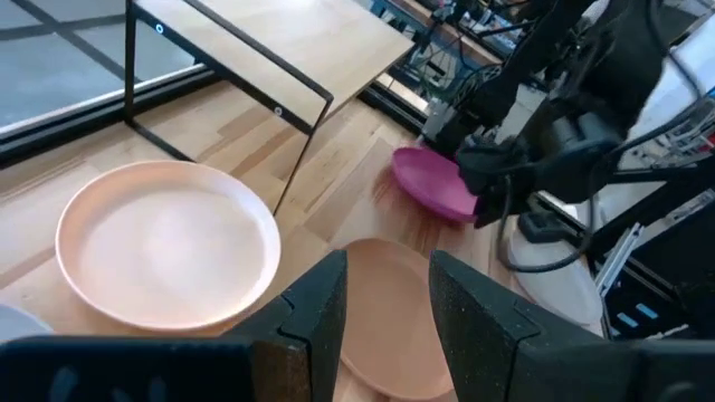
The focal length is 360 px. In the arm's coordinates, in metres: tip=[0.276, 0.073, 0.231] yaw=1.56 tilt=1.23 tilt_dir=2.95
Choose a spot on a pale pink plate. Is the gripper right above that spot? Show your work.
Pale pink plate: at (168, 240)
Going straight down, the gripper lands: below the image
Gap right in the image ≈ -0.101 m
Gap up in the image ≈ 0.166 m
Image right, in the arm's axes = (cos(yaw), sin(yaw)) = (cos(1.56), sin(1.56)) = (0.011, 1.000)
Image up, in the arm's axes = (-sin(yaw), cos(yaw)) = (-1.000, 0.011)
Move = gap right · image right + gap up · image up = -0.101 · (0.011, 1.000) + 0.166 · (-1.000, 0.011) = (-0.167, -0.099) m
Goal = tip + move = (0.276, 0.073) + (-0.167, -0.099) = (0.109, -0.026) m
Length of the move = √((-0.167)² + (-0.099)²) = 0.194 m
Lined up (within 0.02 m)? 0.194 ≥ 0.02, so no
